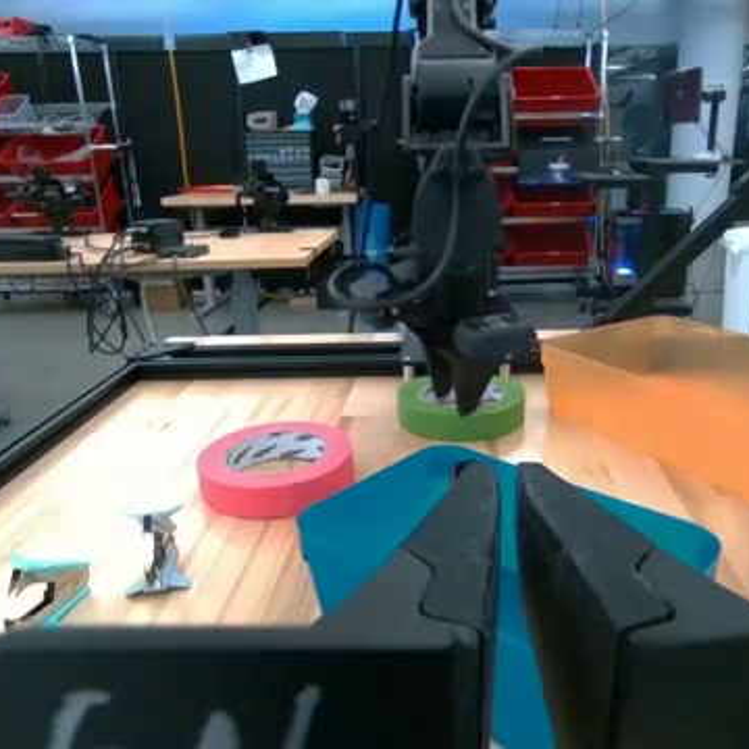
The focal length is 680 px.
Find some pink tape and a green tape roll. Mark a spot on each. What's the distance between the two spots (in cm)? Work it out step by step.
Pink tape: at (242, 496), depth: about 47.0 cm
Green tape roll: at (431, 419), depth: about 60.0 cm
Difference across the image: about 13.7 cm
Depth difference = 60.0 - 47.0 = 13.0 cm
Straight-line distance = sqrt(difference across the image^2 + depth difference^2) = sqrt(13.7^2 + 13.0^2) = 18.9 cm
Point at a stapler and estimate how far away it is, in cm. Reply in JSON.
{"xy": [38, 606], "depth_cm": 38.5}
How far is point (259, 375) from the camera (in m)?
0.771
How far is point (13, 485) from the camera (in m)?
0.528
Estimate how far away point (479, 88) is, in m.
0.471
